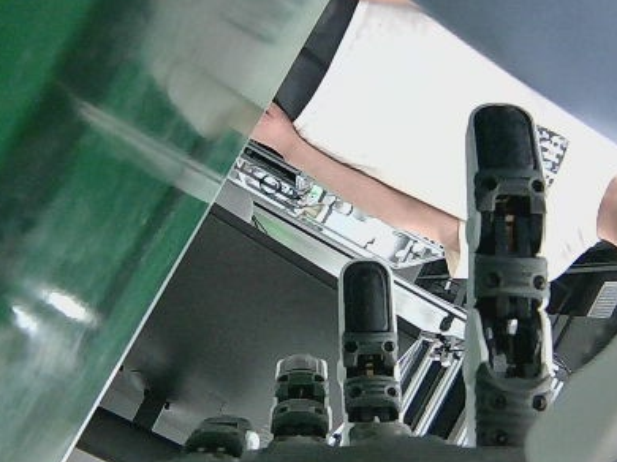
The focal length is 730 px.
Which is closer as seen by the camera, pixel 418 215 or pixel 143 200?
pixel 143 200

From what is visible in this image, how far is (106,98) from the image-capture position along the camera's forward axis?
0.135 metres

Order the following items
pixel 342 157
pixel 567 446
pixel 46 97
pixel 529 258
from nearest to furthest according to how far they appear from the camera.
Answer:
pixel 567 446 < pixel 46 97 < pixel 529 258 < pixel 342 157

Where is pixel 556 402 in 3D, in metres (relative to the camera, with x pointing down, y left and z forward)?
(0.020, -0.029, 0.086)

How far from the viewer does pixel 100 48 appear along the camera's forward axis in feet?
0.402

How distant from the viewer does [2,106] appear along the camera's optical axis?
10.5 cm

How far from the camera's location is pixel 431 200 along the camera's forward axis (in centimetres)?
135.3

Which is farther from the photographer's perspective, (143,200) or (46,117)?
(143,200)

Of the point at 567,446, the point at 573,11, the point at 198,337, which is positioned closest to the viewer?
the point at 567,446

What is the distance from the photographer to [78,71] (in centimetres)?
12.0

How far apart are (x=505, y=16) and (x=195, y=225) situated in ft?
0.465

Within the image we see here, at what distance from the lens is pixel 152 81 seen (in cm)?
15.1

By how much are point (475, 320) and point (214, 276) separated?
1.173 feet

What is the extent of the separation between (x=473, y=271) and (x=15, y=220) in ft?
0.353

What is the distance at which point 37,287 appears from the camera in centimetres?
15.4

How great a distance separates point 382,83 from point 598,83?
1164 millimetres

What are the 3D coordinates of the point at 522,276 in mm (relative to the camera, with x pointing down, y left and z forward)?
(11, -52, 176)

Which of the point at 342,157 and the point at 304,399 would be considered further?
the point at 342,157

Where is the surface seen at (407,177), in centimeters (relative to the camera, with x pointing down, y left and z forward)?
(-9.6, -17.9, 133.0)

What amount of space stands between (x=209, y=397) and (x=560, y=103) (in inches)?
20.37

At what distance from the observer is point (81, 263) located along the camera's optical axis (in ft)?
0.561

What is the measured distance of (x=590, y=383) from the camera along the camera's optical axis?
83mm

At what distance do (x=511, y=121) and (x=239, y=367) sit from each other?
0.434 metres
